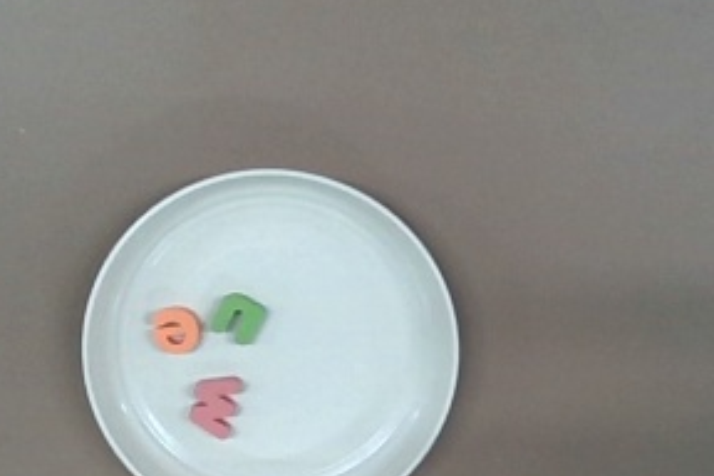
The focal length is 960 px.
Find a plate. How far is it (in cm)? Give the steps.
Position in the image: (330, 412)
Edges: (83, 350), (457, 350)
Apparent span = 457 − 83 = 374 px
True span ≈ 19.8 cm
Depth = focal length × true span ÷ apparent span = 960 × 19.8 ÷ 374 = 50.8 cm
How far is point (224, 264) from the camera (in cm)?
51.2
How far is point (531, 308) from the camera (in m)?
0.526
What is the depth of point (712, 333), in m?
0.530
